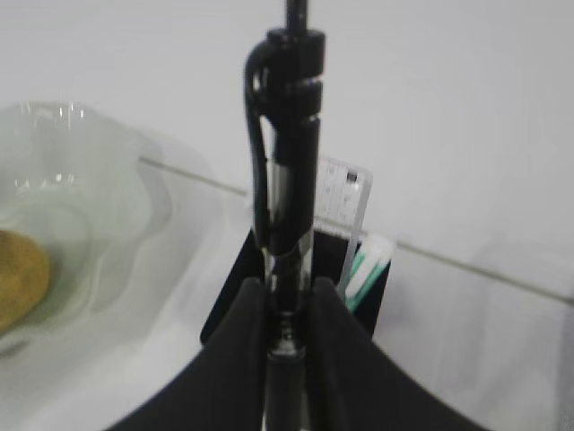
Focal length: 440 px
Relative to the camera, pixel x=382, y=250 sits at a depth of 21cm.
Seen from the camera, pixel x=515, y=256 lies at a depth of 33cm.
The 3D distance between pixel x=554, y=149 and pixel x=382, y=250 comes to 25cm.
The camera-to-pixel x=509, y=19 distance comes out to 48cm.
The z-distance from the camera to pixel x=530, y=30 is 46cm.
